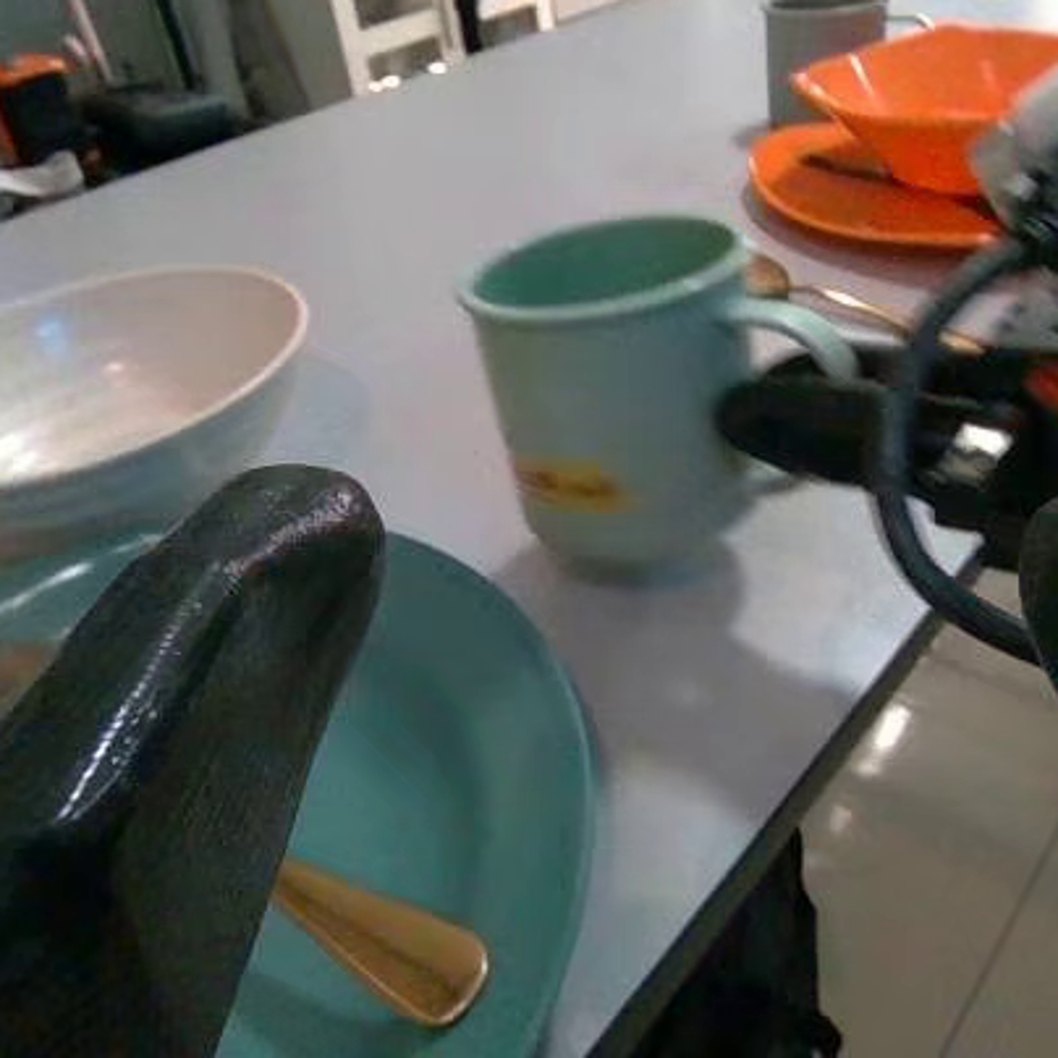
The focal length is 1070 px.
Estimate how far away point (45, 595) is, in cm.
29.6
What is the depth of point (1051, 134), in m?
0.190
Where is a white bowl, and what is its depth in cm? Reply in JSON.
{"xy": [85, 409], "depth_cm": 38.3}
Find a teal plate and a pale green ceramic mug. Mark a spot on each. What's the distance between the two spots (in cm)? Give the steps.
Teal plate: at (451, 781), depth ≈ 24.3 cm
Pale green ceramic mug: at (614, 323), depth ≈ 26.0 cm
Gap across the image ≈ 11.3 cm
Depth gap = 26.0 - 24.3 = 1.7 cm
Straight-line distance = √(gap across the image² + depth gap²) = √(11.3² + 1.7²) = 11.4 cm
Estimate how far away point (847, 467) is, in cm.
25.5
